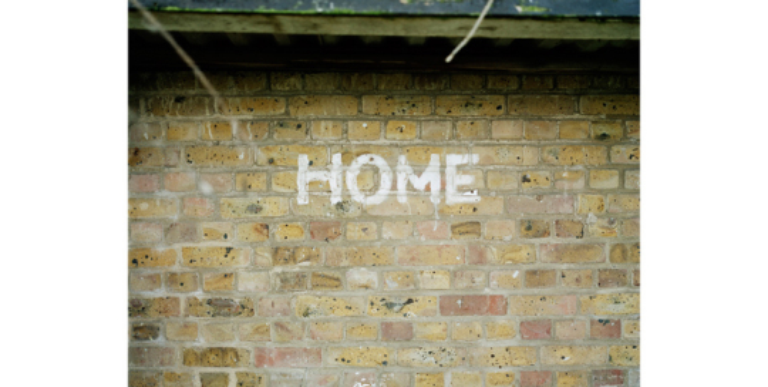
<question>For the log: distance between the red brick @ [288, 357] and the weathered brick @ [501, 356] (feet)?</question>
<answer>2 feet</answer>
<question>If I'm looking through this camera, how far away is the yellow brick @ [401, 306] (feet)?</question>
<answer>5 feet</answer>
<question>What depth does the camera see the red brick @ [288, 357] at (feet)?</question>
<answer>5 feet</answer>
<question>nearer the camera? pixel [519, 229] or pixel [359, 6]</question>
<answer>pixel [359, 6]</answer>
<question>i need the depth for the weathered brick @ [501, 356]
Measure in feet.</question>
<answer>5 feet</answer>
